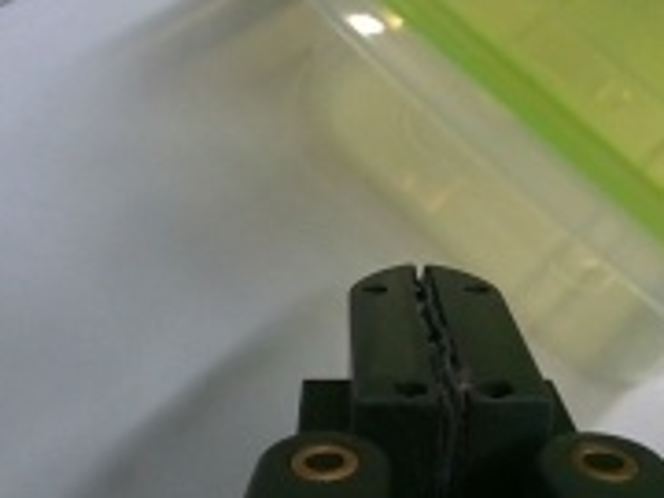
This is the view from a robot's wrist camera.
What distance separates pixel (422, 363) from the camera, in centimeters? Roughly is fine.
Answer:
Its depth is about 8 centimeters.
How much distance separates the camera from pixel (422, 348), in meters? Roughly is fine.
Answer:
About 0.09 meters from the camera.
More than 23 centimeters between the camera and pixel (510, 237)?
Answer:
no
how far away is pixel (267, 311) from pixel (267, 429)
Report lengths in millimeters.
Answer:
Just about 21 millimeters.
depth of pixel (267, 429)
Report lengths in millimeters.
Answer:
The camera is 125 millimeters from pixel (267, 429).
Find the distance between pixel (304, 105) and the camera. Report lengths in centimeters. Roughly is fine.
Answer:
The camera is 16 centimeters from pixel (304, 105).
